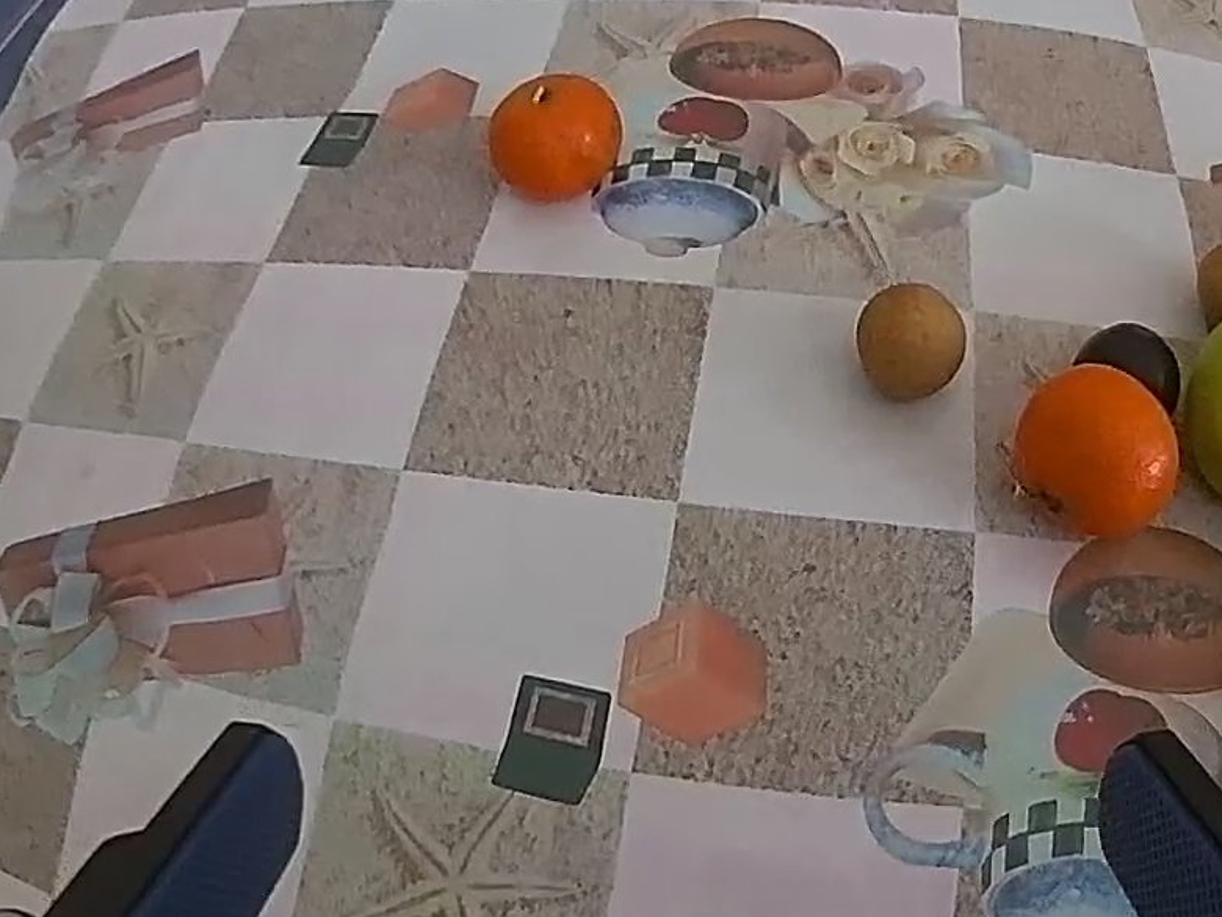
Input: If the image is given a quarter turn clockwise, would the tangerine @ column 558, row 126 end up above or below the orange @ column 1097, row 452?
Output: Above
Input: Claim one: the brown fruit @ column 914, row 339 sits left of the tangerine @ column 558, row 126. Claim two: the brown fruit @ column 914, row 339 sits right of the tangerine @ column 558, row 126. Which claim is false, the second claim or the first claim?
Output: The first claim
